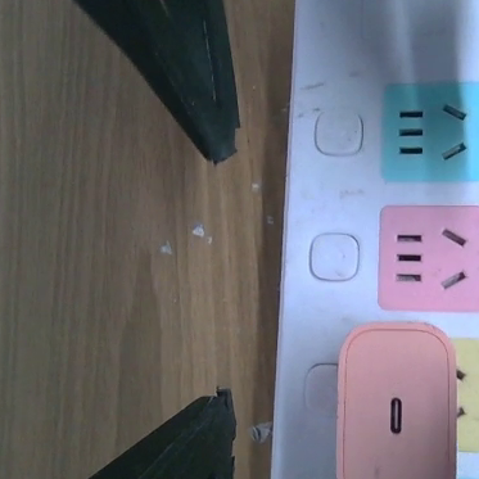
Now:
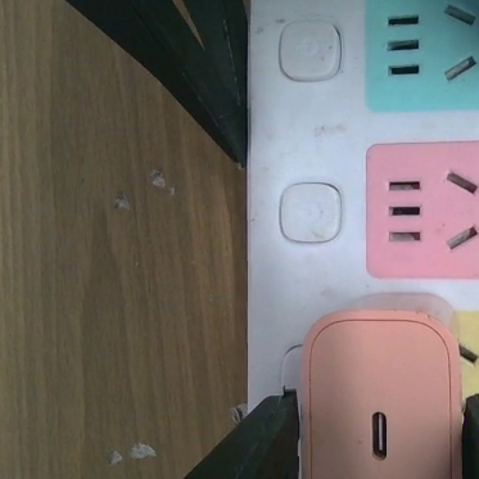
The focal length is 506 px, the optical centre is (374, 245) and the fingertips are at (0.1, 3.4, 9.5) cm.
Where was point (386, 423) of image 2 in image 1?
[401, 407]
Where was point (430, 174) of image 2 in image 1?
[430, 230]
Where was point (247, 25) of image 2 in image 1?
[289, 109]
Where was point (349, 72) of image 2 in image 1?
[369, 150]
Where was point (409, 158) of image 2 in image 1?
[413, 217]
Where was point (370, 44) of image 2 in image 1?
[385, 130]
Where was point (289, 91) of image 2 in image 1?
[321, 163]
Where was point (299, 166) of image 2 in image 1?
[327, 220]
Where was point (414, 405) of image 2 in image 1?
[423, 394]
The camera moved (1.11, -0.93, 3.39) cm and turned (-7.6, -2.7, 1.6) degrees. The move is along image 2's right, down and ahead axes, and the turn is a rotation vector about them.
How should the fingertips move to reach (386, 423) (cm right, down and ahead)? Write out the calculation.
Same point in image 1: (401, 407)
Lens distortion: small
Corrected for the turn = (401, 407) rotated by (7.6, 2.7, -1.6) degrees = (427, 335)
Disparity in y = 335 - 423 = -88 px
Pixels from centre = 335 - 245 = 90 px
Depth = (focal length * move down - pixels from centre * move ahead) / disparity = (506 * (-0.93) - 90 * 3.39) / (-88) = (-470.58 - 305.1) / (-88) = -775.68 / (-88) = 8.8 cm
Right of the camera = (x - centre x) * depth / focal length = (386 - 374) * 8.8 / 506 = 0.2 cm
Down from the camera = (y - centre y) * depth / focal length = (423 - 245) * 8.8 / 506 = 3.1 cm
From the fingertips = (right, down, depth) - fingertips = (0.2, 3.1, 8.8) - (0.1, 3.4, 9.5) = (0.1, -0.3, -0.7) cm
Between the fingers? yes
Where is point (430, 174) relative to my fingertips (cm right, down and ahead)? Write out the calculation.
Same point in image 1: (430, 230)
Lens distortion: small
Corrected for the turn = (430, 230) rotated by (7.6, 2.7, -1.6) degrees = (454, 160)
Disparity in x = 454 - 430 = 24 px
Pixels from centre = 454 - 374 = 80 px
Depth = (focal length * move right - pixels from centre * move ahead) / disparity = (506 * 1.11 - 80 * 3.39) / 24 = (561.66 - 271.2) / 24 = 290.46 / 24 = 12.1 cm
Right of the camera = (x - centre x) * depth / focal length = (430 - 374) * 12.1 / 506 = 1.3 cm
Down from the camera = (y - centre y) * depth / focal length = (174 - 245) * 12.1 / 506 = -1.7 cm
From the fingertips = (right, down, depth) - fingertips = (1.3, -1.7, 12.1) - (0.1, 3.4, 9.5) = (1.2, -5.1, 2.6) cm
Between the fingers? no
